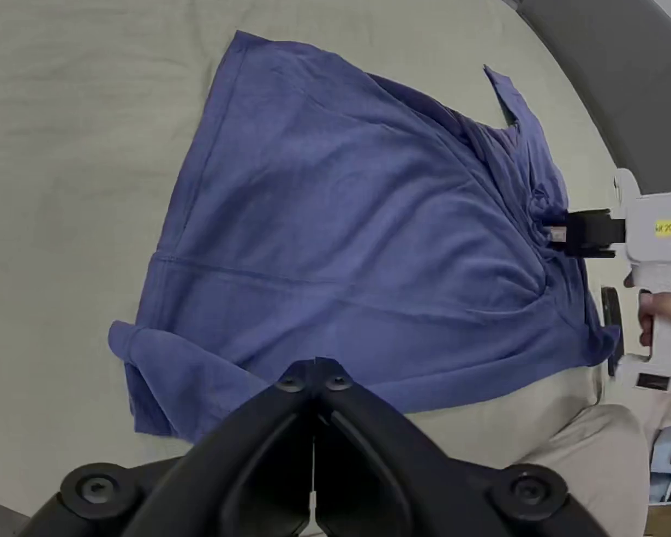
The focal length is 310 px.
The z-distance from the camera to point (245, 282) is 187 mm.
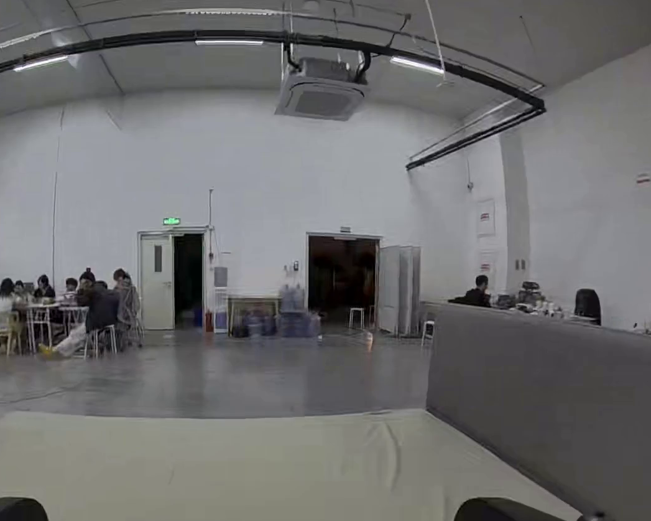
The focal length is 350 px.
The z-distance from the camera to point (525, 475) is 916 mm.
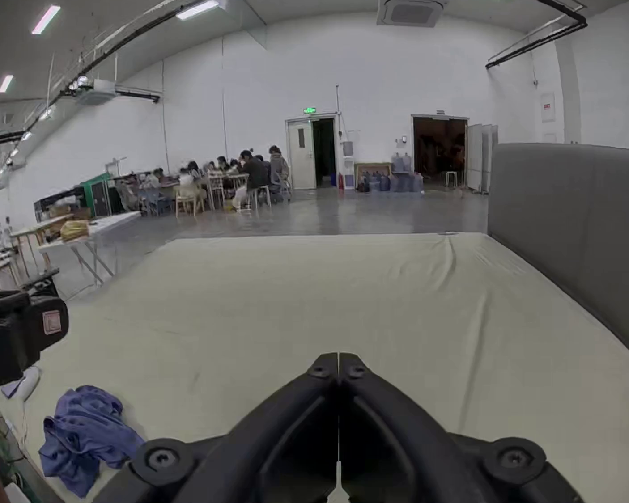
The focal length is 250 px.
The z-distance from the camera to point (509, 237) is 958 mm.
